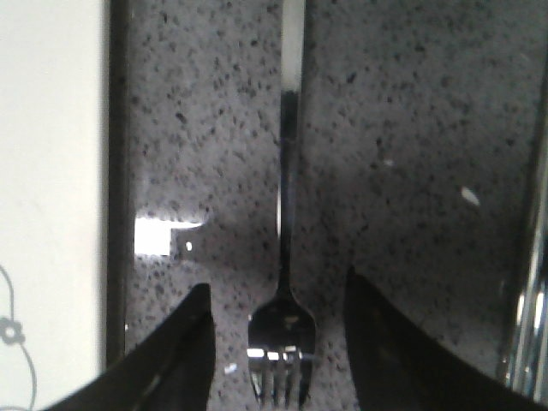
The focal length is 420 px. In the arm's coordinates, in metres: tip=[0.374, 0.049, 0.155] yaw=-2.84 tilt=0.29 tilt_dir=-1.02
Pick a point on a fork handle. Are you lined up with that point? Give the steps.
Fork handle: pixel (292, 109)
Spot straight below the gripper: (288, 277)
Offset right in the picture ≈ 0.002 m
Offset up in the picture ≈ 0.059 m
Picture right, in the arm's axes = (cos(yaw), sin(yaw)) = (cos(-2.84), sin(-2.84)) = (-0.955, -0.297)
Picture up, in the arm's axes = (-sin(yaw), cos(yaw)) = (0.297, -0.955)
Move = offset right × picture right + offset up × picture up = 0.002 × (-0.955, -0.297) + 0.059 × (0.297, -0.955) = (0.016, -0.057) m
Target = tip + move = (0.374, 0.049) + (0.016, -0.057) = (0.390, -0.008) m
Length of the move = √(0.016² + (-0.057)²) = 0.059 m
Lined up (within 0.02 m)? 0.059 ≥ 0.02, so no
